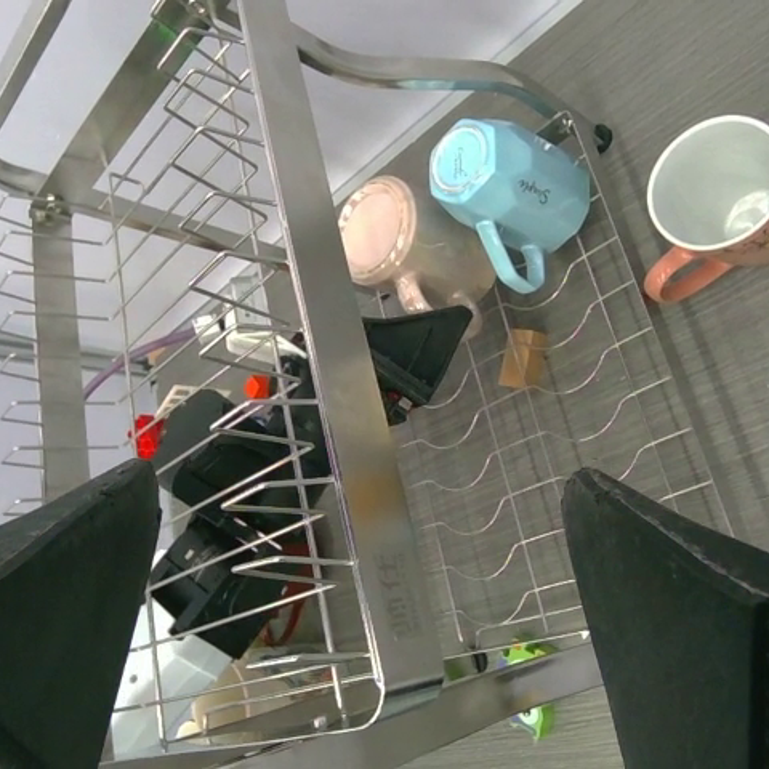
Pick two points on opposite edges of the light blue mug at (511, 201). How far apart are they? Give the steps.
True size: about 12.4 cm
Edge pixels: (435, 149), (567, 240)
Apparent size = sqrt((567 - 435)^2 + (240 - 149)^2) = 160 px
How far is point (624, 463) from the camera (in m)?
0.545
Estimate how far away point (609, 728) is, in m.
0.531
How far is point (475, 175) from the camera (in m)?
0.471
